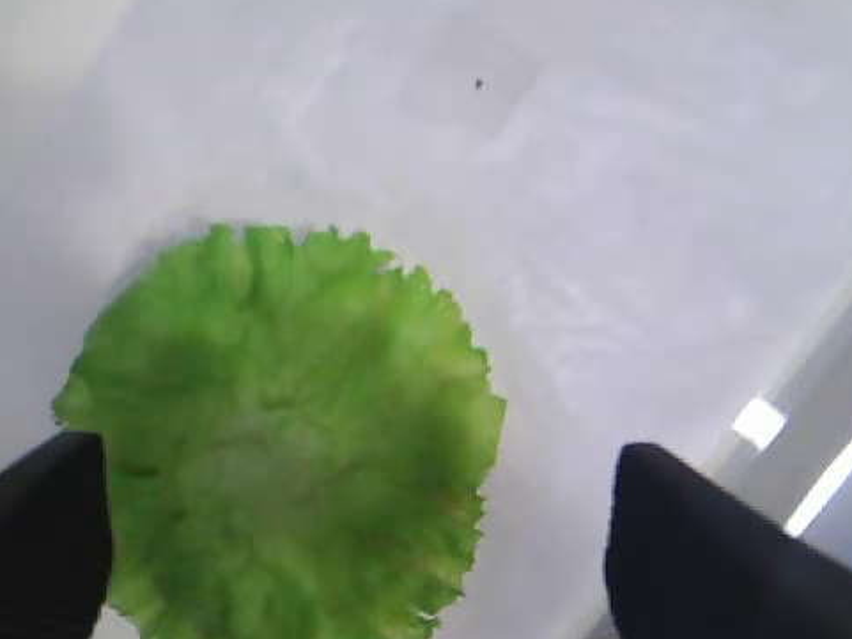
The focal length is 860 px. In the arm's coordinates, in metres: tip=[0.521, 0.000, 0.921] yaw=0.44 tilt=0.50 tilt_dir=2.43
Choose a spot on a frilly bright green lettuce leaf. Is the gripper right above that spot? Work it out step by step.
Frilly bright green lettuce leaf: at (293, 409)
Spot straight below the gripper: (446, 435)
Error right in the picture ≈ -0.039 m
Error up in the picture ≈ 0.005 m
Picture right, in the arm's axes = (cos(yaw), sin(yaw)) = (cos(0.44), sin(0.44)) = (0.905, 0.426)
Picture up, in the arm's axes = (-sin(yaw), cos(yaw)) = (-0.426, 0.905)
Move = error right × picture right + error up × picture up = -0.039 × (0.905, 0.426) + 0.005 × (-0.426, 0.905) = (-0.037, -0.012) m
Goal = tip + move = (0.521, 0.000) + (-0.037, -0.012) = (0.484, -0.012) m
Distance to move = √((-0.037)² + (-0.012)²) = 0.039 m
Lined up (within 0.02 m)? 0.039 ≥ 0.02, so no
